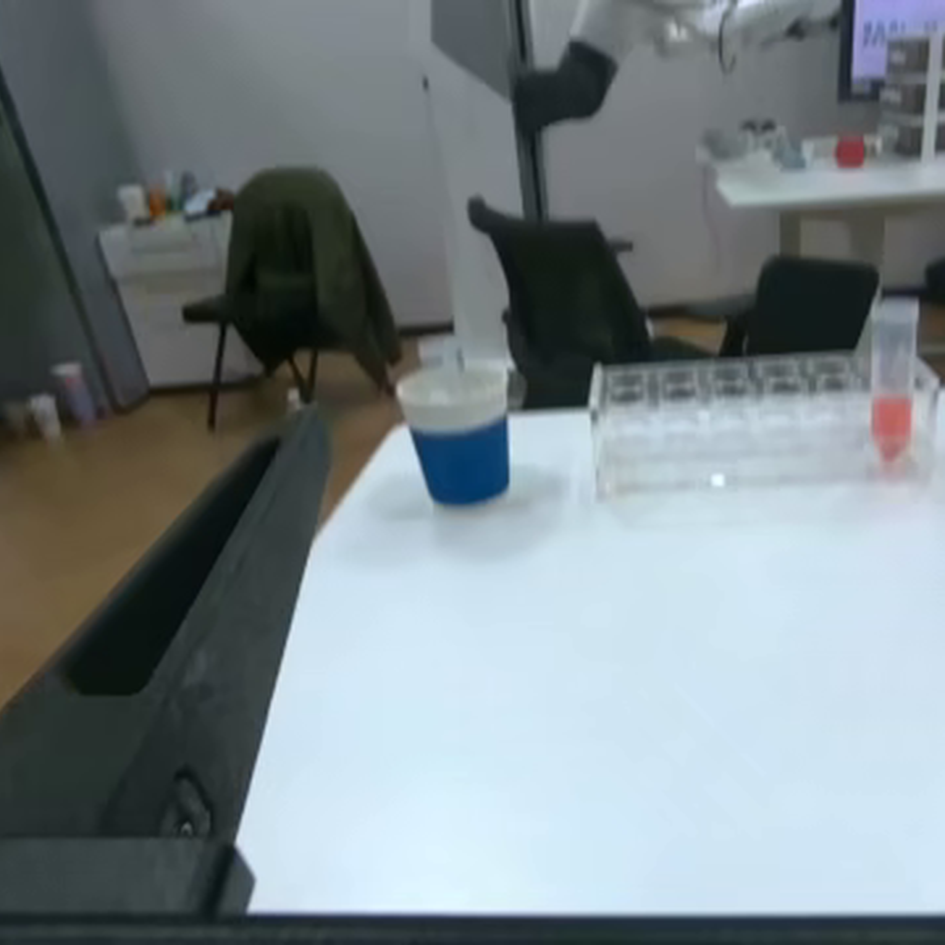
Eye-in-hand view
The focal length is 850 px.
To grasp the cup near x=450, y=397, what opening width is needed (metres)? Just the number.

0.064

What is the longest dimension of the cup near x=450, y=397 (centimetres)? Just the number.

9.8

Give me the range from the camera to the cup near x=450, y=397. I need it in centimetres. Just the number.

60.8

